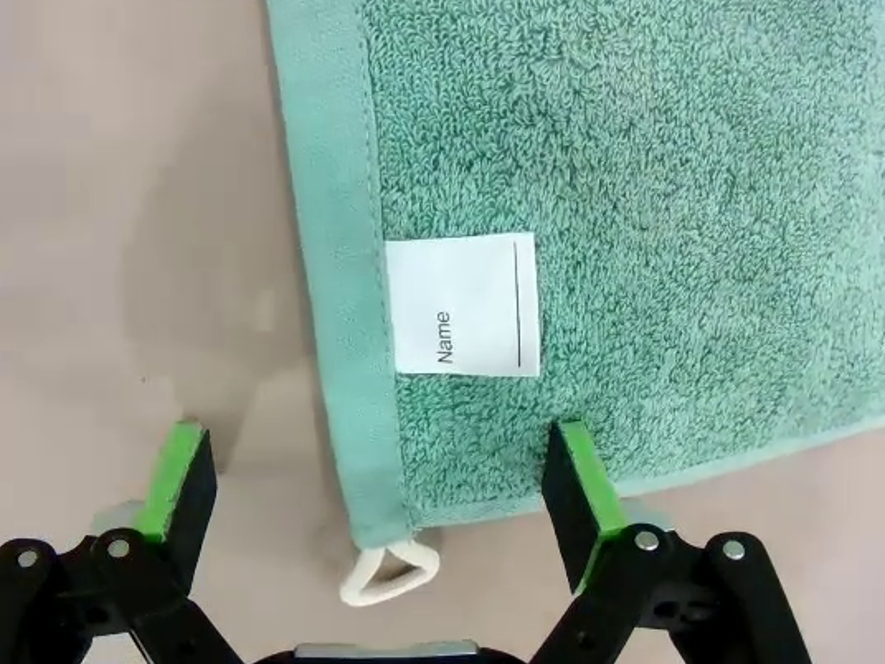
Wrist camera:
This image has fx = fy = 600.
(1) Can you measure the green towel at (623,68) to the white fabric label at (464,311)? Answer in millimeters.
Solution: Around 63mm
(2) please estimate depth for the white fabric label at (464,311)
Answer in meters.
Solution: Around 0.131m
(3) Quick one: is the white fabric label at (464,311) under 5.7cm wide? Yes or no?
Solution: Yes
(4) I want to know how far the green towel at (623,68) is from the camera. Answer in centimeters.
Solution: Around 11.2cm
